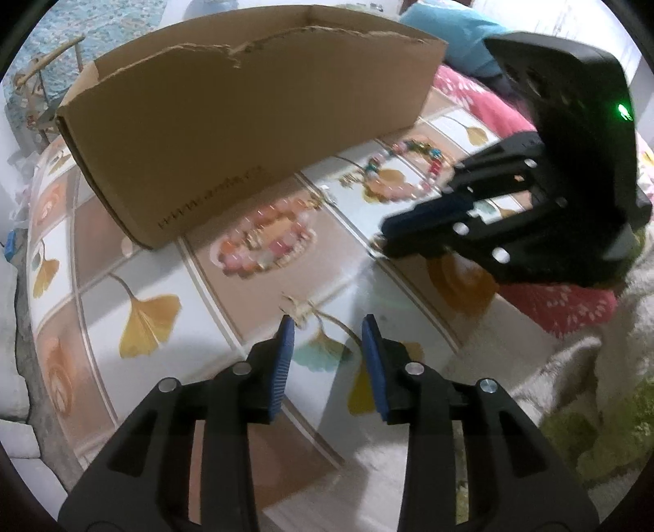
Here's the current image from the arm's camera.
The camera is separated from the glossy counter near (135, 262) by 13.2 centimetres.
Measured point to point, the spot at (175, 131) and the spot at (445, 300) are 18.0 centimetres apart.
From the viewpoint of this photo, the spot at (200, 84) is 7.9 centimetres away.
